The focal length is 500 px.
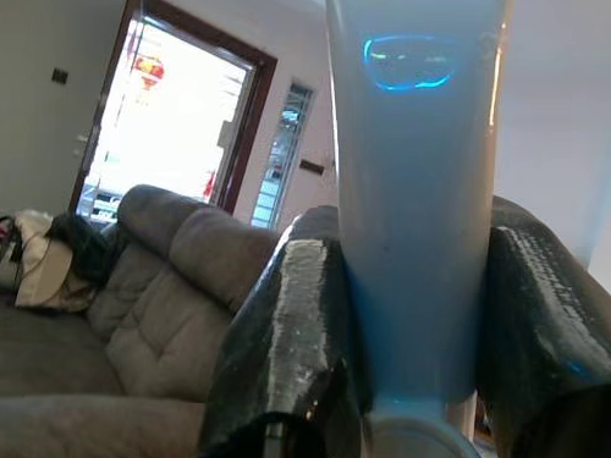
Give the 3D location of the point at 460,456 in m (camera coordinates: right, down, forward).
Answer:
(0.021, 0.031, 0.067)

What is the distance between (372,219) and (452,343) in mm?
21

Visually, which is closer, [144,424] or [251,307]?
[251,307]

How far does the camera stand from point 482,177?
0.210 feet

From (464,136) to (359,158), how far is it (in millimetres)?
14

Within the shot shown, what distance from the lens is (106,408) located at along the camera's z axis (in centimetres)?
96.8

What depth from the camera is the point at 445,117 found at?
0.062 metres

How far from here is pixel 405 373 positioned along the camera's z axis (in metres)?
0.069

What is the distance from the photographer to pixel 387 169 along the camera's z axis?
63 millimetres

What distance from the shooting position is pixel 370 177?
6.5cm

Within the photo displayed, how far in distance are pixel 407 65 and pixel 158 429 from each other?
1.001 m

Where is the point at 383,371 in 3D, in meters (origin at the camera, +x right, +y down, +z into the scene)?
(0.011, 0.020, 0.070)

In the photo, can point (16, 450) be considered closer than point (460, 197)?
No

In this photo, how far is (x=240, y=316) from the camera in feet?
0.206

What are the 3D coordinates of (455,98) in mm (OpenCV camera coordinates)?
(19, -17, 62)

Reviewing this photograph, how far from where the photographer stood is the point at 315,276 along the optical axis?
2.50 inches

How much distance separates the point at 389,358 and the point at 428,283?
12 millimetres

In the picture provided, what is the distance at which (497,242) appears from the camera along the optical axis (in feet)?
0.224

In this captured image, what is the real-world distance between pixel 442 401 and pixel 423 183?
3.2cm

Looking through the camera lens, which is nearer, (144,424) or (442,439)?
(442,439)

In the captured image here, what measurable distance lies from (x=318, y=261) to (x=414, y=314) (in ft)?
0.049
